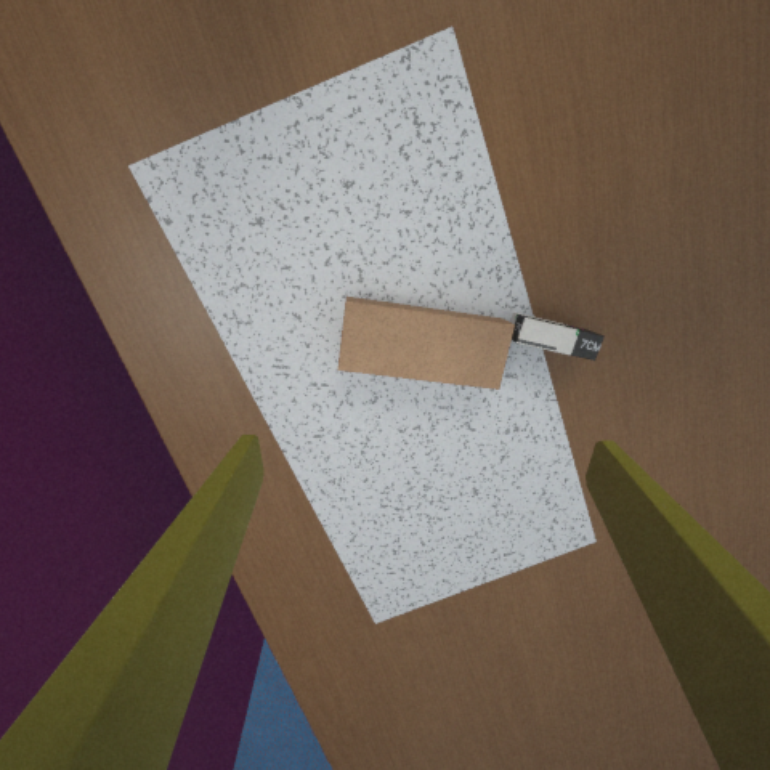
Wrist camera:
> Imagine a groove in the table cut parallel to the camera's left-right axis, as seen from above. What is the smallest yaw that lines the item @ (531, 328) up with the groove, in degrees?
13
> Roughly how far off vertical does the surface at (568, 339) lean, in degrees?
89
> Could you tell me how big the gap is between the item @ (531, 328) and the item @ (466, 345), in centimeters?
0.6
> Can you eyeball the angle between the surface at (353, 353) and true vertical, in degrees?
90
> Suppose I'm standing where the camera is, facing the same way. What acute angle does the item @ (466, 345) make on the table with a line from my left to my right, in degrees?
8
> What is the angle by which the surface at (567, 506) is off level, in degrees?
0
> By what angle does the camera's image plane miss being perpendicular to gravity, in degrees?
19
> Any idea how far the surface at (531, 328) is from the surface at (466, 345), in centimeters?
5.3
